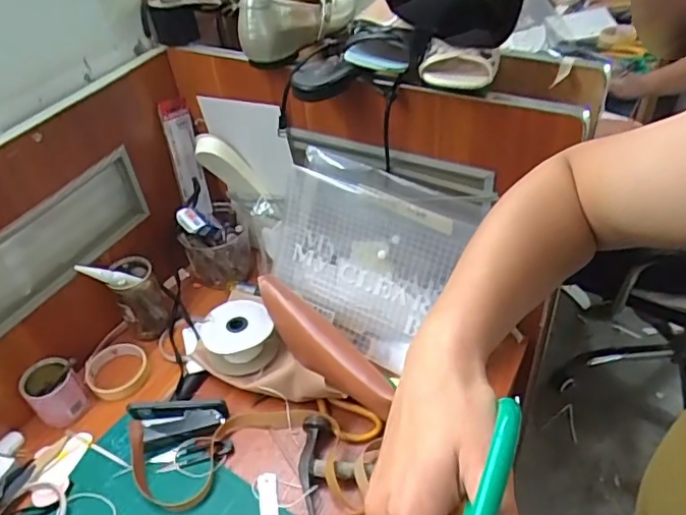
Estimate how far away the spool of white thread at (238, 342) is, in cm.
81.5
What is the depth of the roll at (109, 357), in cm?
82.5
